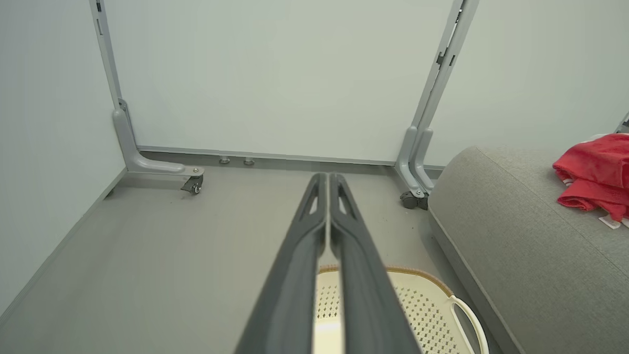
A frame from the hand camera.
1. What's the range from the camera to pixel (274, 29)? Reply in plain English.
From the lens, pixel (274, 29) is about 71.0 cm away.
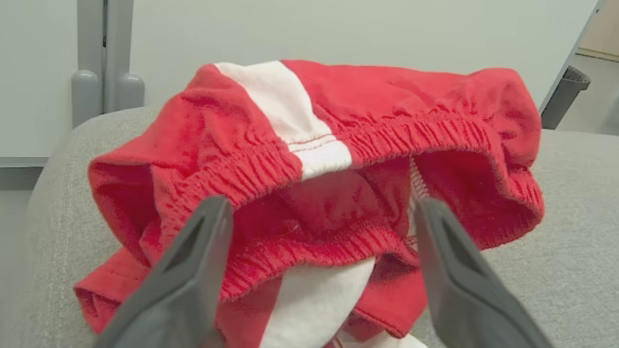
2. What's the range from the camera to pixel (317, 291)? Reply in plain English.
From the lens, pixel (317, 291) is about 18.8 cm away.
